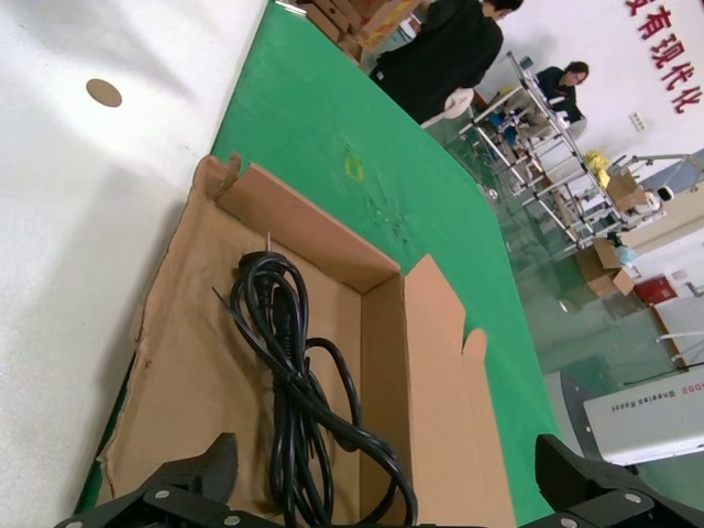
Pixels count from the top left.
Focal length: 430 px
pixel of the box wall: (x=380, y=331)
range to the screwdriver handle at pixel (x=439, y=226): Not in this picture.
